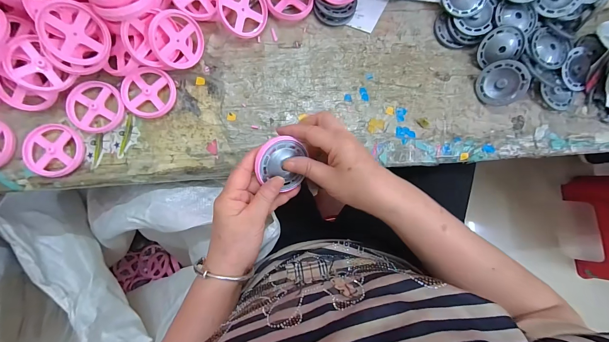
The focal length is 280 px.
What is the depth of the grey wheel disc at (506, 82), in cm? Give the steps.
Opposite edges: (474, 83), (530, 82)
Physical size ≈ 7.4 cm
Apparent size = √((530 - 474)² + (83 - 82)²) = 56 px
Depth = focal length × physical size / apparent size = 280 × 7.4 / 56 = 37.0 cm
